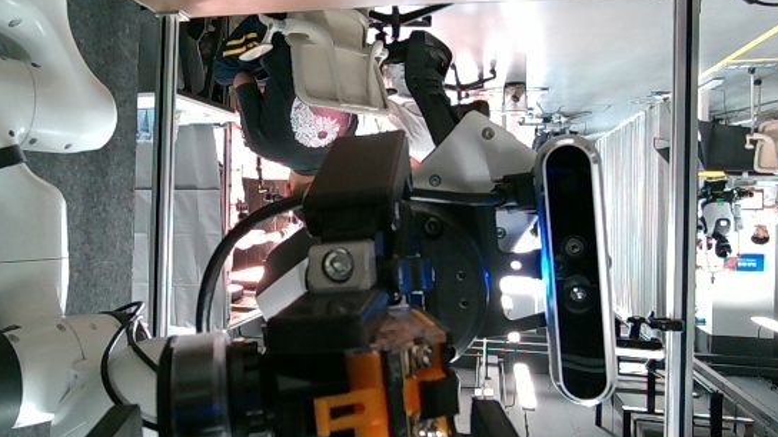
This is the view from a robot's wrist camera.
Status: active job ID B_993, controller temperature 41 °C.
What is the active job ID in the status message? The active job ID is B_993.
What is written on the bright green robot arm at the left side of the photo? The robot arm at the left is white, not bright green, and no writing can be made out on it.
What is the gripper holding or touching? Nothing that can be seen
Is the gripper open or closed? It looks open, with dark finger tips set apart at the bottom edge of the photo.
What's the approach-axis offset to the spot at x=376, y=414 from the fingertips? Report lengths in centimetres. 2.0 cm
